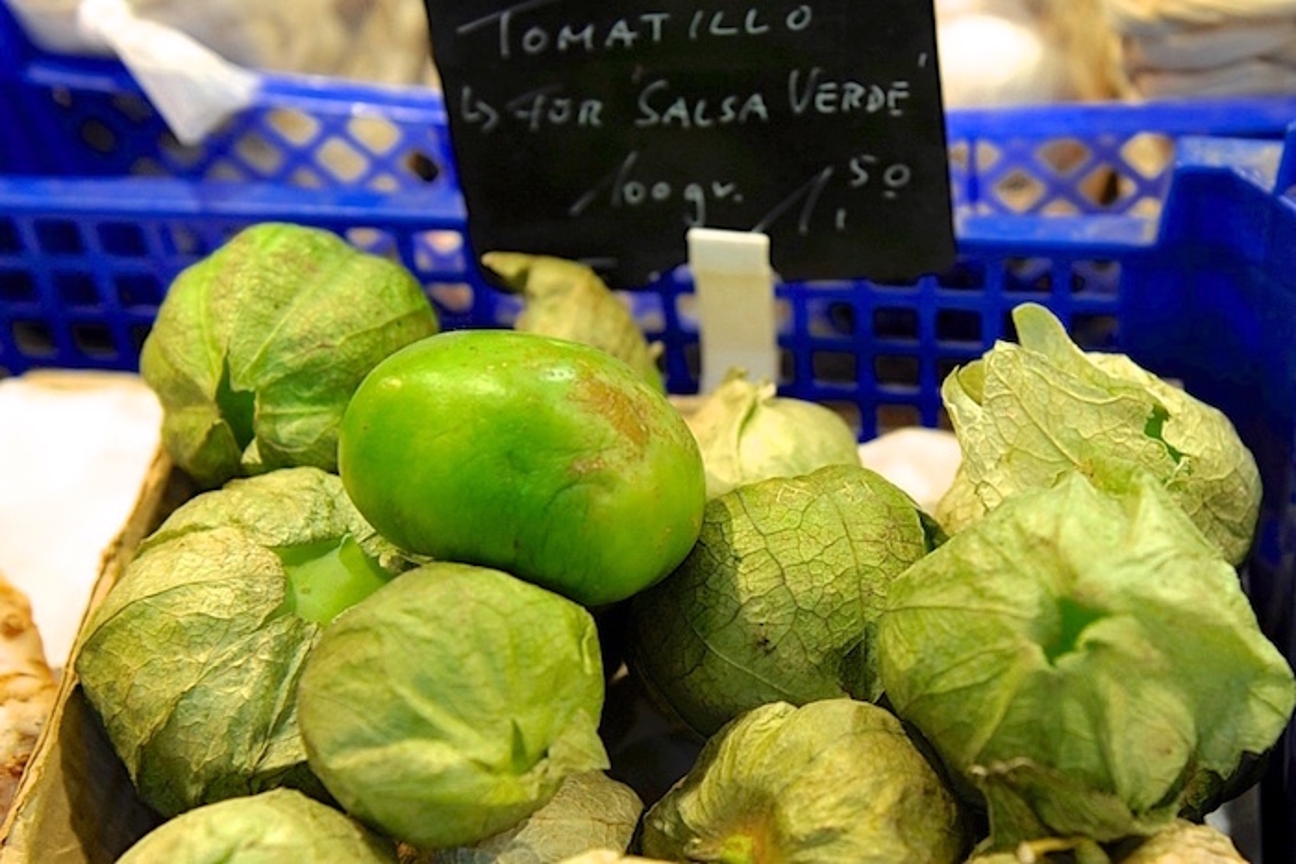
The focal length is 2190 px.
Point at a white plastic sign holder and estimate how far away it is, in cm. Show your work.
Position in the image: (734, 304)
Opposite edges: (724, 230), (752, 380)
Size in pixels = sqrt((752 - 724)**2 + (380 - 230)**2) = 153 px
True size ~ 3.3 cm
Distance = focal length * true size / size in pixels = 2190 * 3.3 / 153 = 47.2 cm
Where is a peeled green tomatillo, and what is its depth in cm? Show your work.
Position in the image: (524, 463)
Opposite edges: (347, 411), (698, 511)
Size in pixels = sqrt((698 - 347)**2 + (511 - 411)**2) = 365 px
True size ~ 5.4 cm
Distance = focal length * true size / size in pixels = 2190 * 5.4 / 365 = 32.4 cm
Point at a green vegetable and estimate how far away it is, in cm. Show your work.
Position in the image: (1085, 665)
Opposite edges: (889, 602), (1285, 724)
Size in pixels = sqrt((1285 - 889)**2 + (724 - 602)**2) = 414 px
True size ~ 5.8 cm
Distance = focal length * true size / size in pixels = 2190 * 5.8 / 414 = 30.7 cm
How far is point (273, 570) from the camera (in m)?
0.351
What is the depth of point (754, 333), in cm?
47.3
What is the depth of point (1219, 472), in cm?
36.4
